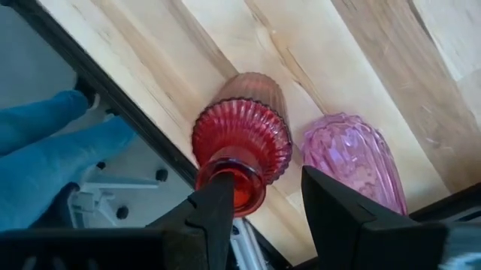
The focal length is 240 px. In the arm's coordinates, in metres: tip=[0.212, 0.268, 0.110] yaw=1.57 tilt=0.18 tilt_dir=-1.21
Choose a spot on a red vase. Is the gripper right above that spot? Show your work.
Red vase: pixel (241, 134)
Where the gripper would land: (271, 161)
Offset right in the picture ≈ -0.015 m
Offset up in the picture ≈ 0.012 m
Picture right, in the arm's axes = (cos(yaw), sin(yaw)) = (cos(1.57), sin(1.57)) = (0.001, 1.000)
Picture up, in the arm's axes = (-sin(yaw), cos(yaw)) = (-1.000, 0.001)
Move = offset right · picture right + offset up · picture up = -0.015 · (0.001, 1.000) + 0.012 · (-1.000, 0.001) = (-0.012, -0.015) m
New position = tip + move = (0.212, 0.268) + (-0.012, -0.015) = (0.200, 0.253) m
Length of the move = √((-0.012)² + (-0.015)²) = 0.019 m
Lined up (within 0.02 m)? 0.019 < 0.02, so yes
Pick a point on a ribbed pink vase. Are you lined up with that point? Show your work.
Ribbed pink vase: pixel (344, 147)
Where the gripper would land: (271, 161)
Offset right in the picture ≈ 0.053 m
Offset up in the picture ≈ -0.025 m (measured in the arm's xy plane; from this camera angle, the point appears above the landing spot)
Picture right, in the arm's axes = (cos(yaw), sin(yaw)) = (cos(1.57), sin(1.57)) = (0.001, 1.000)
Picture up, in the arm's axes = (-sin(yaw), cos(yaw)) = (-1.000, 0.001)
Move = offset right · picture right + offset up · picture up = 0.053 · (0.001, 1.000) + (-0.025) · (-1.000, 0.001) = (0.025, 0.053) m
New position = tip + move = (0.212, 0.268) + (0.025, 0.053) = (0.237, 0.321) m
Length of the move = √(0.025² + 0.053²) = 0.059 m
Lined up (within 0.02 m)? 0.059 ≥ 0.02, so no
